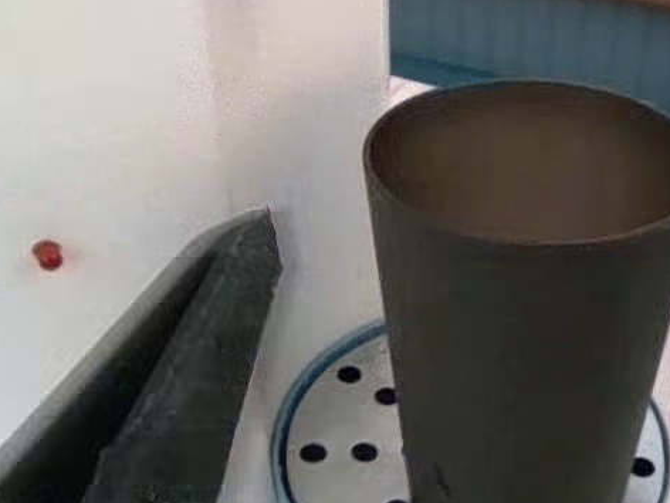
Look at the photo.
Does the dark brown-black cup located at (525,353) lie farther from the camera than the surface at (247,304)? (yes/no) -> Yes
Give the 3D distance separating the surface at (466,178) and the surface at (372,0). -> I get 6.0cm.
Depth reading at the surface at (406,321)? -> It's roughly 22.4cm from the lens.
Which one is more in the foreground, the surface at (466,178) or the surface at (50,151)? -> That's the surface at (50,151).
How far is it from the surface at (50,151) over to the dark brown-black cup located at (525,353)? -> Straight line: 11.4cm.
Estimate the true distance between the surface at (535,391) and the surface at (406,321). -> Straight line: 3.5cm.
